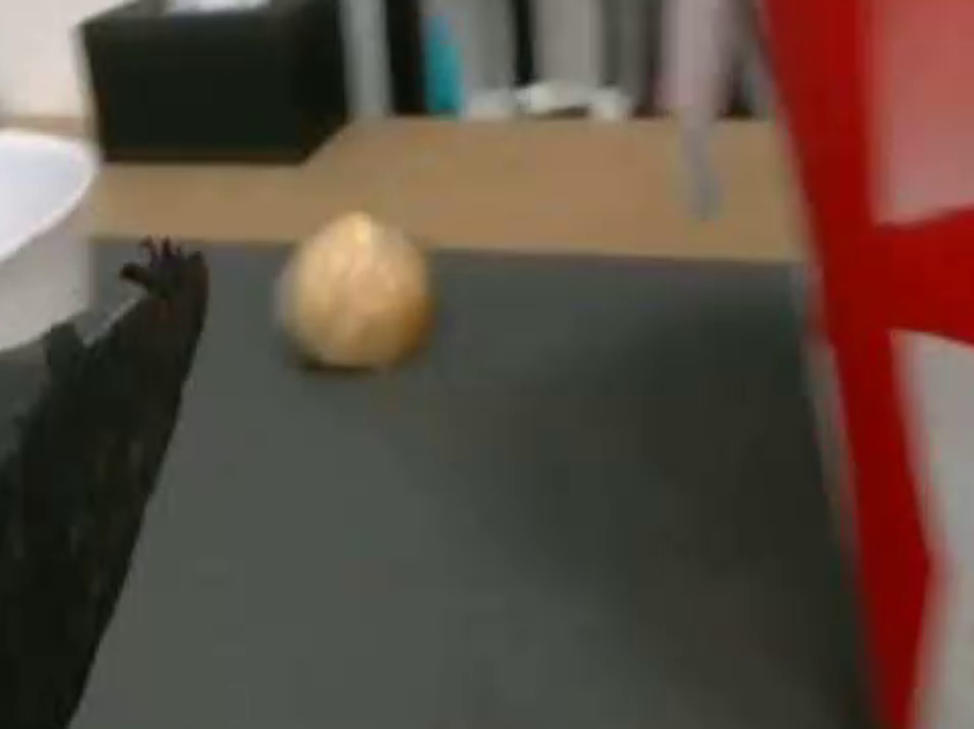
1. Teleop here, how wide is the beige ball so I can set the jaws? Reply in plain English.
The true width of the beige ball is 83mm.
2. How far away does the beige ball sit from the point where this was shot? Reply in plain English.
The camera is separated from the beige ball by 537mm.
